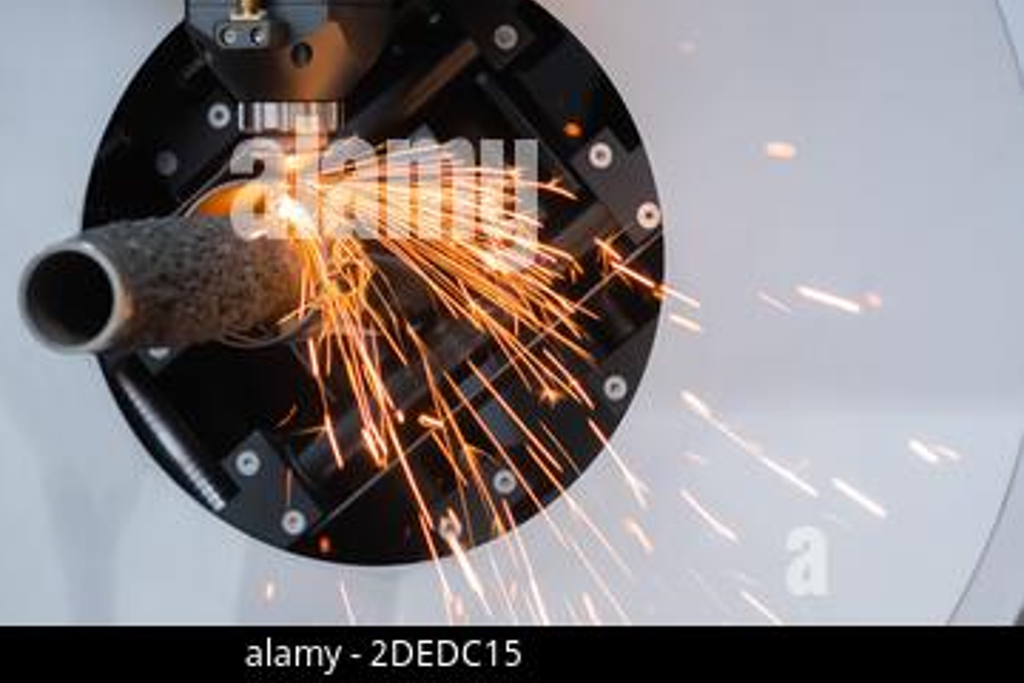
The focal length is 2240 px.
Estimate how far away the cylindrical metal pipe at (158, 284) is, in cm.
152.2
